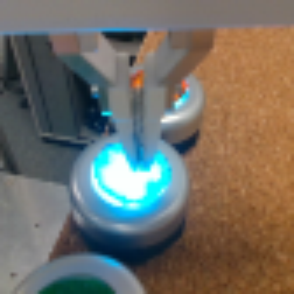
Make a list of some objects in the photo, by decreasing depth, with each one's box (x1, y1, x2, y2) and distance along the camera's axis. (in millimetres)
1. grey metal plate: [28, 35, 80, 136], 1512 mm
2. grey metal plate: [0, 172, 70, 294], 703 mm
3. silver round push light: [130, 66, 206, 144], 238 mm
4. silver round push light: [70, 136, 189, 248], 188 mm
5. silver round push light: [14, 256, 147, 294], 169 mm

